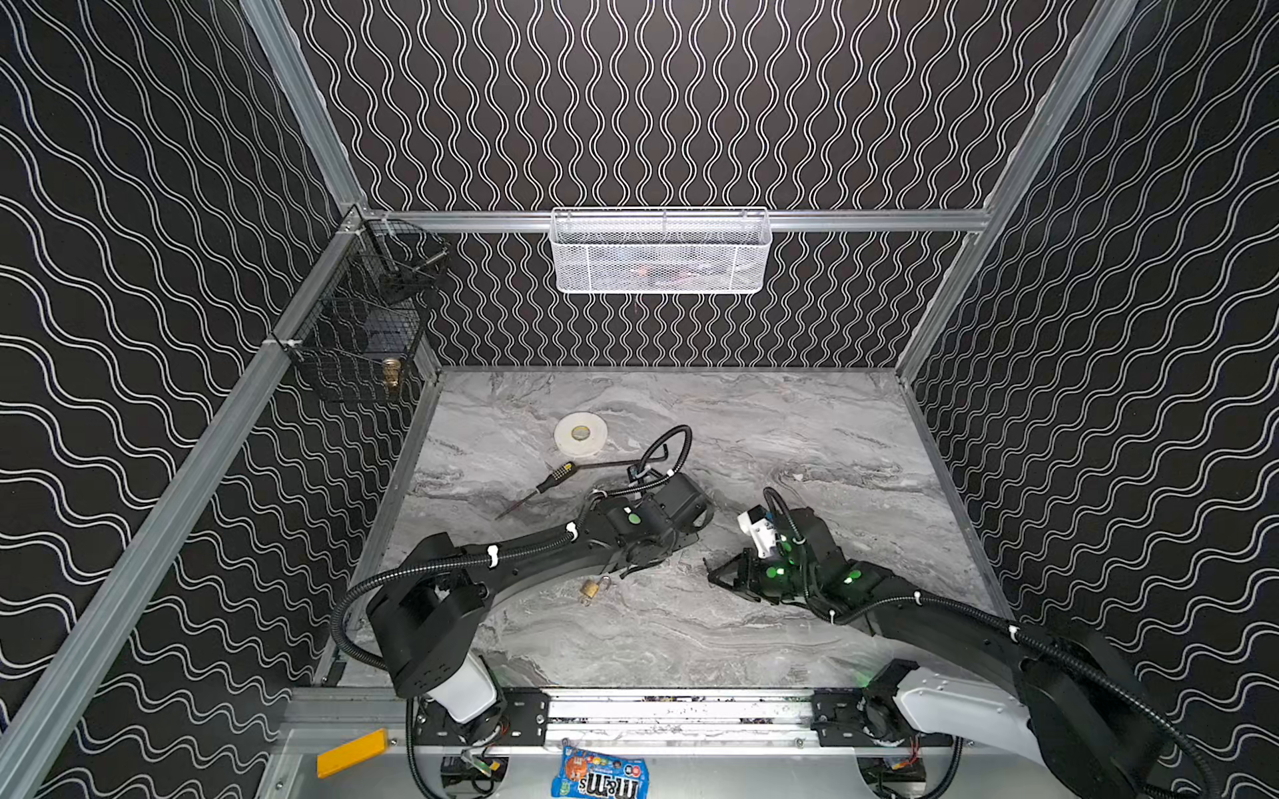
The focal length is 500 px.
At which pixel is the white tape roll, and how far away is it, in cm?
(581, 435), 108.6 cm
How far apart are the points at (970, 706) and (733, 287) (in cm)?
70.7
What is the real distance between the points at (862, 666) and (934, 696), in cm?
22.1
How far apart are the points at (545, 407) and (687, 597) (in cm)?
53.5
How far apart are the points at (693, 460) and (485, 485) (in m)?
0.43
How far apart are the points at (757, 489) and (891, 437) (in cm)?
34.3
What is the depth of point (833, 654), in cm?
81.6
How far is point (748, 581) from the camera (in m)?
0.72
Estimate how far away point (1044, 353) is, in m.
0.81
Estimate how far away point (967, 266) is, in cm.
100.3
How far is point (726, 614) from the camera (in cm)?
85.9
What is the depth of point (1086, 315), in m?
0.74
